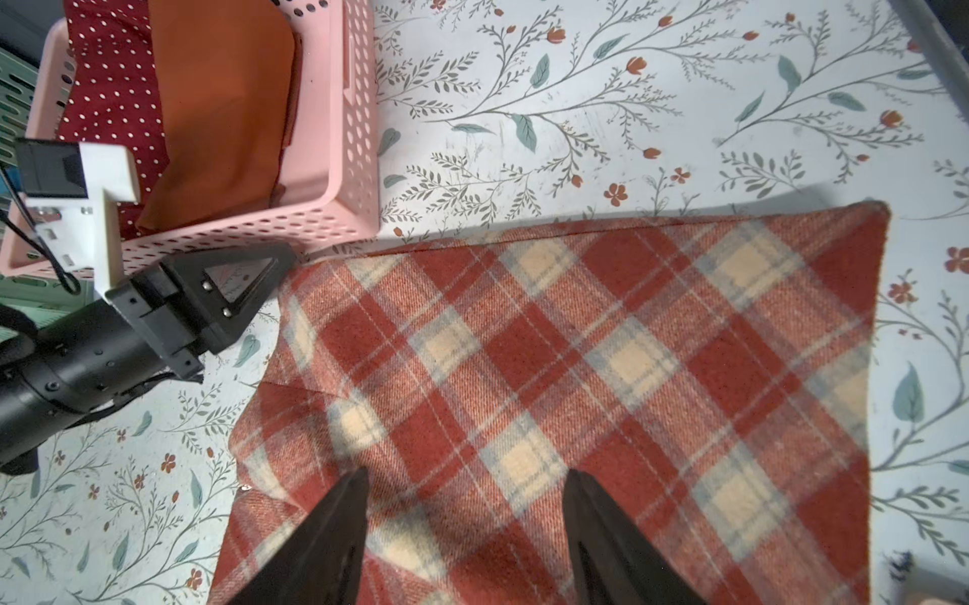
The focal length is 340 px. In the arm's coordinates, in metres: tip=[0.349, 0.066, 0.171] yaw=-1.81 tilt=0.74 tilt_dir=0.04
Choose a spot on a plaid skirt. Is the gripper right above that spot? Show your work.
Plaid skirt: at (603, 366)
Going straight down, the gripper lands at: (530, 427)
Offset right in the picture ≈ 0.056 m
Offset up in the picture ≈ 0.041 m
Picture right, in the arm's axes = (cos(yaw), sin(yaw)) = (cos(-1.81), sin(-1.81)) = (-0.237, -0.972)
Picture up, in the arm's axes = (-sin(yaw), cos(yaw)) = (0.972, -0.237)
Move = offset right * picture right + offset up * picture up = 0.056 * (-0.237, -0.972) + 0.041 * (0.972, -0.237) = (0.027, -0.064) m
New position = tip + move = (0.349, 0.066) + (0.027, -0.064) = (0.376, 0.002) m
Length of the move = sqrt(0.027^2 + (-0.064)^2) = 0.069 m
Lined up (within 0.02 m)? 0.069 >= 0.02, so no
